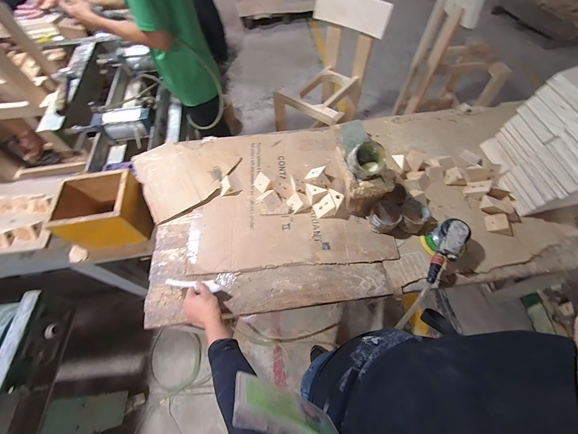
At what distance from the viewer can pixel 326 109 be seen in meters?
1.342

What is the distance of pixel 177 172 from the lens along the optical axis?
33.19 inches

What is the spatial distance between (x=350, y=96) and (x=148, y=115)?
1.202 m

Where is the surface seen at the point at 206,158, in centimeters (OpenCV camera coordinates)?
(-29.2, -20.4, 87.0)

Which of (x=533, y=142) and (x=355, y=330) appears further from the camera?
(x=355, y=330)

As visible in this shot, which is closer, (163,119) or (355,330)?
(163,119)

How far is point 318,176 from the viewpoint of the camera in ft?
2.570

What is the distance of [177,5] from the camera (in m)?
0.811

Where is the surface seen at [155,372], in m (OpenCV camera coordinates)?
(-0.666, 0.774, 1.235)

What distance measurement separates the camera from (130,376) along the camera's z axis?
3.958 feet

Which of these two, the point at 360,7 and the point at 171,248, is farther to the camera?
the point at 360,7

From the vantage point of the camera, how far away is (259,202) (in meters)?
0.780

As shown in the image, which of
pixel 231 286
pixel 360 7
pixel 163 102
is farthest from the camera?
pixel 360 7

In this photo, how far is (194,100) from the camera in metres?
1.071

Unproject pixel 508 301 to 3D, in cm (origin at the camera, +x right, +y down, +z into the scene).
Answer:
(114.3, 44.2, 129.0)

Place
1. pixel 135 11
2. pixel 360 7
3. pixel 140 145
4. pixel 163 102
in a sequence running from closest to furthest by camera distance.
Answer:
1. pixel 135 11
2. pixel 140 145
3. pixel 163 102
4. pixel 360 7

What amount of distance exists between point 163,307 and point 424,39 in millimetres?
2078

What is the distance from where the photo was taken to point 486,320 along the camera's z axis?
50.59 inches

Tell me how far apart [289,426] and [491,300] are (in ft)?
5.247

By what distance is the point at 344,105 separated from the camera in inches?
66.19

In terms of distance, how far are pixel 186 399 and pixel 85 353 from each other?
0.580 m

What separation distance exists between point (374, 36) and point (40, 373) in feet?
6.392

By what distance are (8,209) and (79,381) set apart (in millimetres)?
895
